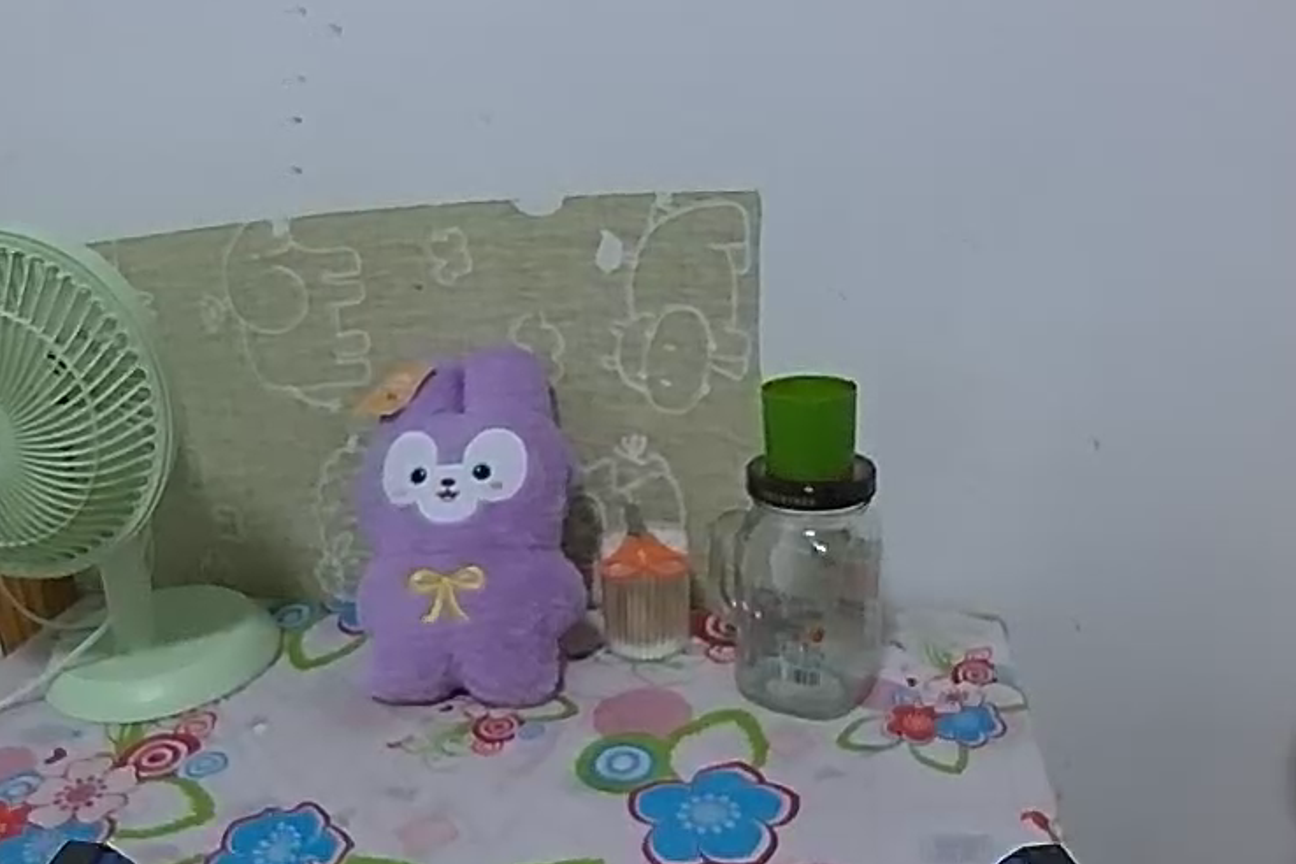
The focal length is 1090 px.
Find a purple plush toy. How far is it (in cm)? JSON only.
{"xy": [466, 599], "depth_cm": 63.3}
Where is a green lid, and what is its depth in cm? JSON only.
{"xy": [808, 410], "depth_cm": 55.2}
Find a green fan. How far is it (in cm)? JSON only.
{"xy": [7, 394], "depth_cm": 53.2}
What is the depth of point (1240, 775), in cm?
72.4
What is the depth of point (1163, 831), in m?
0.756
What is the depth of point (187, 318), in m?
0.744
